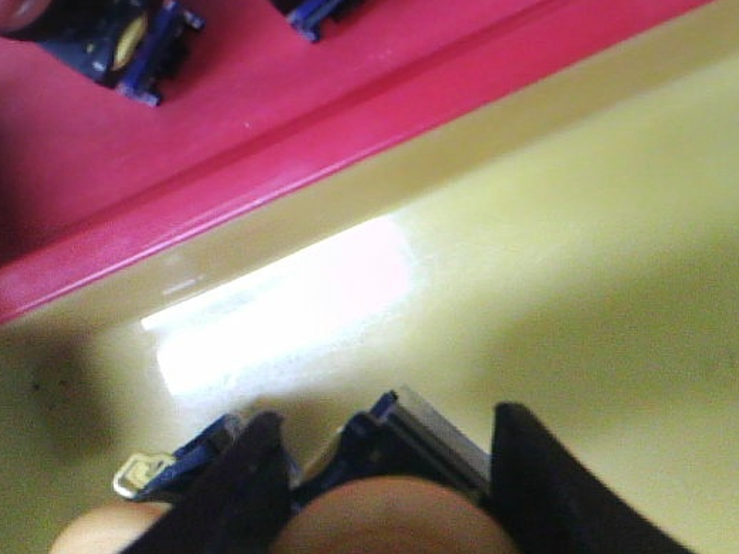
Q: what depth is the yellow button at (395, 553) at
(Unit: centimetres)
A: The camera is 9.0 centimetres from the yellow button at (395, 553).
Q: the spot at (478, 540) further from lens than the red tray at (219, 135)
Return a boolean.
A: false
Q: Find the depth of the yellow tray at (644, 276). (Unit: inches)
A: It's 7.9 inches away.
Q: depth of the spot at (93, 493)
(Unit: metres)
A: It's roughly 0.231 metres from the lens.
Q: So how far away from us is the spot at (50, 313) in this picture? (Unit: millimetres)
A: 205 millimetres or so.
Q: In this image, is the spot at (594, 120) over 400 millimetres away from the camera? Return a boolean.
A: false
